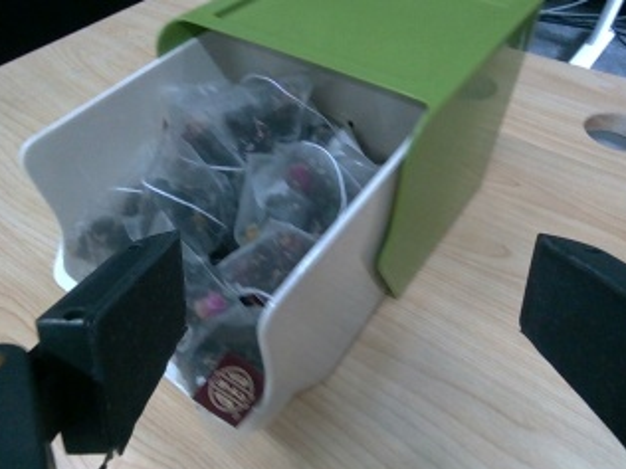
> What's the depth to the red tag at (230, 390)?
14.8 centimetres.
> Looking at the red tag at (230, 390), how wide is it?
1.9 centimetres.
